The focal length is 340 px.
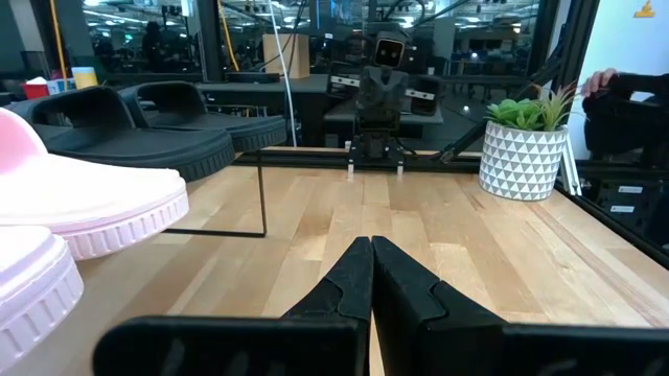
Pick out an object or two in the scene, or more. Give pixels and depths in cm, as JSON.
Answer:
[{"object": "pink slides", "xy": [73, 210], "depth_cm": 15.0}]

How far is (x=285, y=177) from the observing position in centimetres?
73.6

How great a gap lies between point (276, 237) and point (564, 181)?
0.588 meters

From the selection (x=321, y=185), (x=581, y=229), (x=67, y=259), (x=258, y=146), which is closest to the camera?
(x=67, y=259)

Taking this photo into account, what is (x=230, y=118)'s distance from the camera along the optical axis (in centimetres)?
36.8

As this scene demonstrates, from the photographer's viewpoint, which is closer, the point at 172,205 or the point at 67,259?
the point at 67,259

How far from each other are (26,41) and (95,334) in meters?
4.054

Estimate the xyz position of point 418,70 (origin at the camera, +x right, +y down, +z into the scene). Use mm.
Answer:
(142, -212, 590)

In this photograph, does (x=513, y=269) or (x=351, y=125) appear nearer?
(x=513, y=269)

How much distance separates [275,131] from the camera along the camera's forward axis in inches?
13.47

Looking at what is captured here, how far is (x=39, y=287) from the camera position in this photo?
0.355ft

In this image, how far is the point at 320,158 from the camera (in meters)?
0.812

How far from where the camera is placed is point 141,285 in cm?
38.4

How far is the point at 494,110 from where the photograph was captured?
2.144ft

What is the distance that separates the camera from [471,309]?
6.2 centimetres

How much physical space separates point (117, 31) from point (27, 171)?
3.680 meters

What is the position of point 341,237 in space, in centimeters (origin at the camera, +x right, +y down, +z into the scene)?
(0.6, 6.6, 48.8)

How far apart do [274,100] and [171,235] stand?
2.541ft
